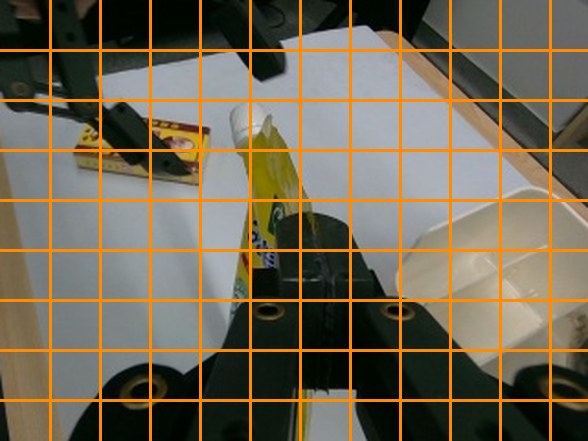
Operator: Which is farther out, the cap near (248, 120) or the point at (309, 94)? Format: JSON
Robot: {"estimate": "point at (309, 94)"}
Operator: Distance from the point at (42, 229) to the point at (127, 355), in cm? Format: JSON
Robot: {"estimate_cm": 14.3}
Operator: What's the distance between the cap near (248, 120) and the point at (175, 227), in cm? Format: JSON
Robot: {"estimate_cm": 19.3}
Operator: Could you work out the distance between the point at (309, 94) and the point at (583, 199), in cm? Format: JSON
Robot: {"estimate_cm": 126.8}
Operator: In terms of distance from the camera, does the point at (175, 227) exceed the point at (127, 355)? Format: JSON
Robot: {"estimate": true}
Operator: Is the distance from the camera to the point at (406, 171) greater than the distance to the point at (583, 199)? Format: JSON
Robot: {"estimate": false}
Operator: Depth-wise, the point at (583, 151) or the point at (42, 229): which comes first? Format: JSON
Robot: {"estimate": "point at (42, 229)"}
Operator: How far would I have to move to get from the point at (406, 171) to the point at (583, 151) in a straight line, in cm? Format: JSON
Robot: {"estimate_cm": 140.7}
